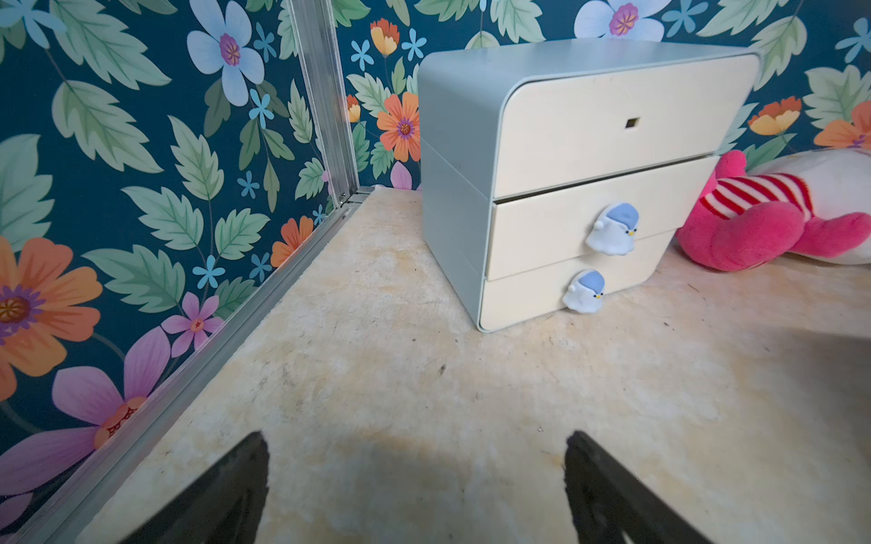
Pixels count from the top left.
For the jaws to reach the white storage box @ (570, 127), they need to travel 75mm to the right, 79mm up and 114mm forward.
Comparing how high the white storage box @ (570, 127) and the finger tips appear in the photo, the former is higher.
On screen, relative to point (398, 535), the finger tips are higher.
